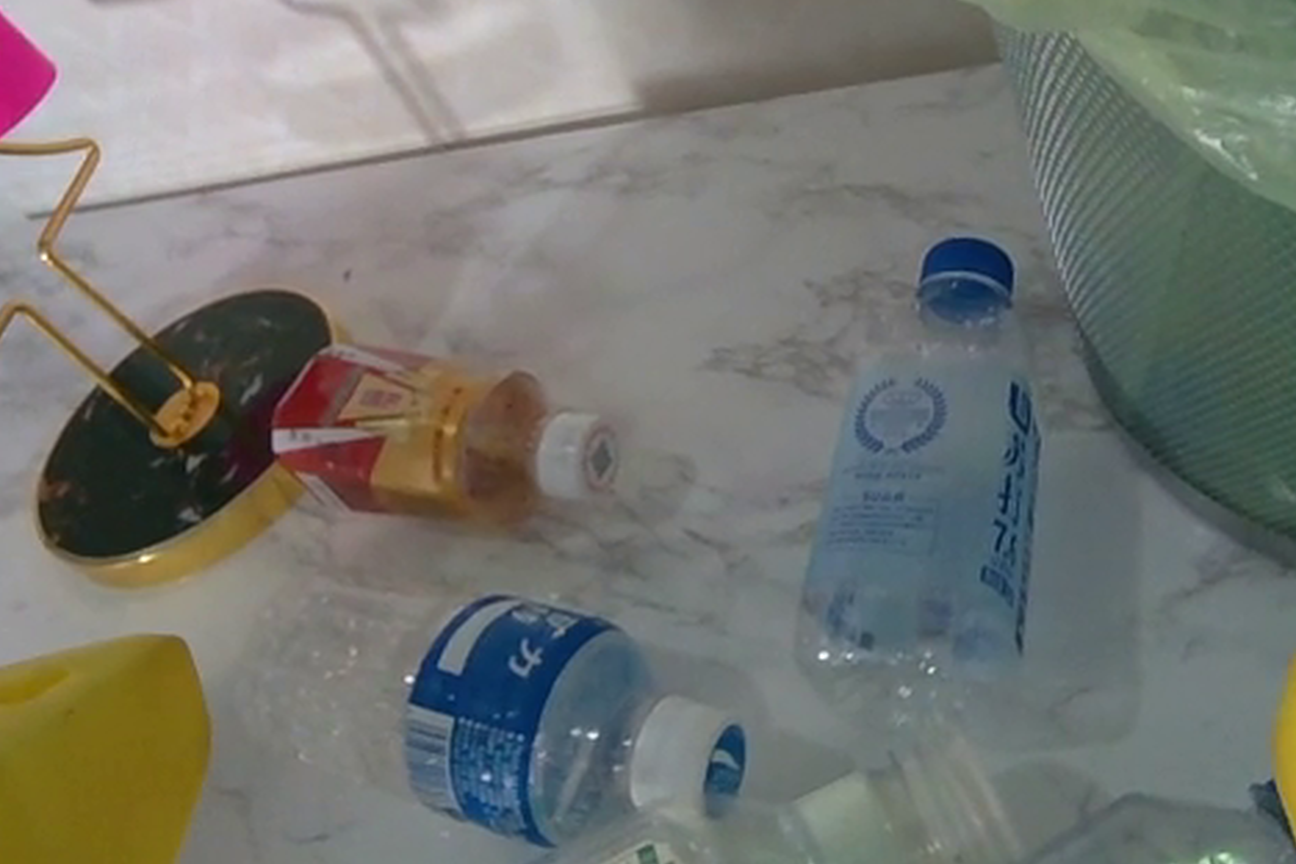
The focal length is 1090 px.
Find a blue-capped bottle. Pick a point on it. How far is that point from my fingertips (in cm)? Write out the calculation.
Where the fingertips would meet: at (740, 701), depth ≈ 9.3 cm
Blue-capped bottle: at (915, 596), depth ≈ 28.6 cm
Ahead = object depth - fingertip depth = 28.6 - 9.3 = 19.3 cm
Right of the fingertips ≈ 4.7 cm
Down from the fingertips ≈ 4.7 cm
Total distance = √(ahead² + right² + down²) = √(19.3² + 4.7² + 4.7²) = 20.4 cm
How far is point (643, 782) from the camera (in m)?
0.29
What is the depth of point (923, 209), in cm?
46.1
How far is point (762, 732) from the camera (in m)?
0.33
